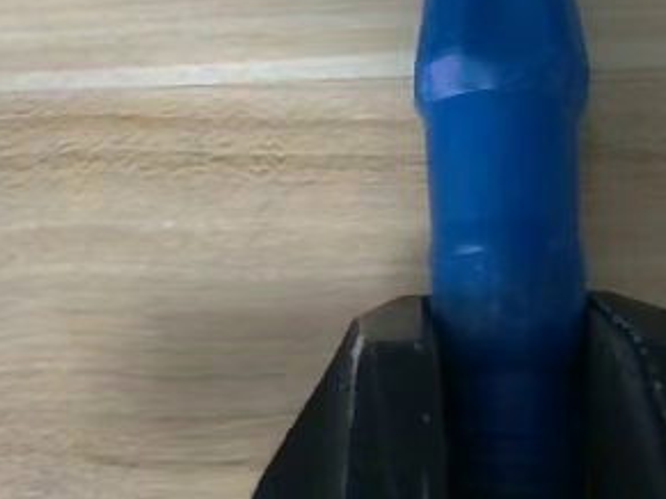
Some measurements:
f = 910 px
Between the blue-handled screwdriver located at 502,268 and the spot at 625,83, the distance is 4.4 centimetres.
The spot at 502,90 lies at a distance from the spot at 287,172 of about 3.6 centimetres.
In this photo, of the spot at 429,465 and the blue-handled screwdriver located at 502,268, the more distant one is the blue-handled screwdriver located at 502,268.
The range offset of the spot at 287,172 beyond the spot at 502,90 is 2.7 centimetres.
Along the camera's viewing axis, the spot at 625,83 is 11.9 centimetres out.
From the lens, the spot at 472,60 is about 9.6 centimetres away.
The range from the camera to the spot at 454,387 is 8.9 centimetres.
The spot at 509,381 sits 8.7 centimetres from the camera.
